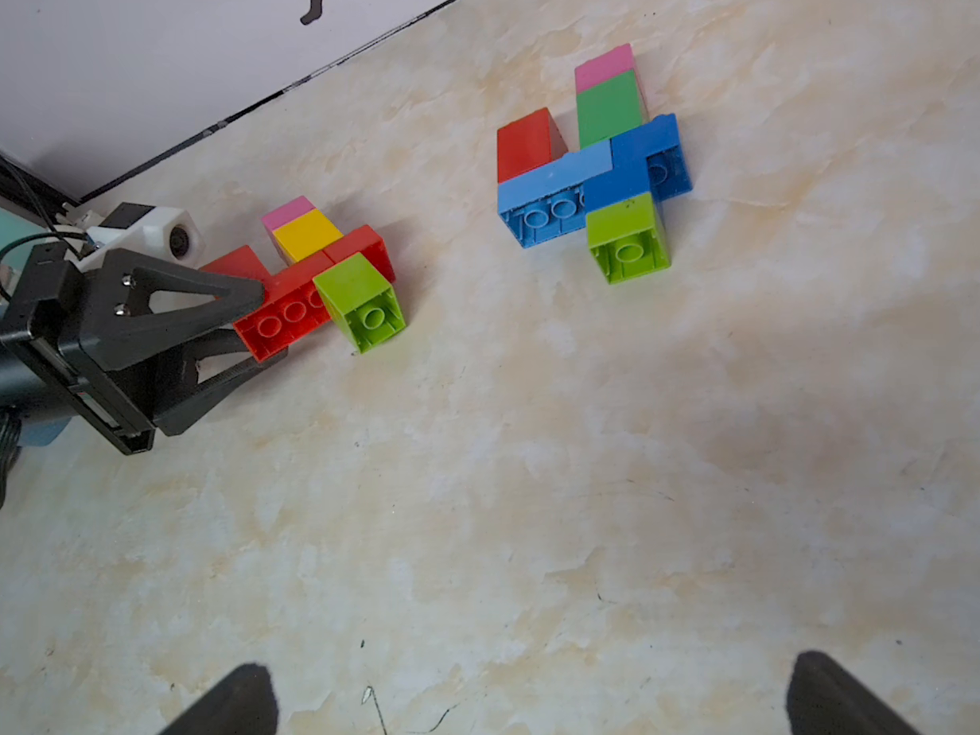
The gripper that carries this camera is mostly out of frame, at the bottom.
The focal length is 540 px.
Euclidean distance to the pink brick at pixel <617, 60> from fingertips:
29 centimeters
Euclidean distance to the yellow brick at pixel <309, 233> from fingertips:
32 centimeters
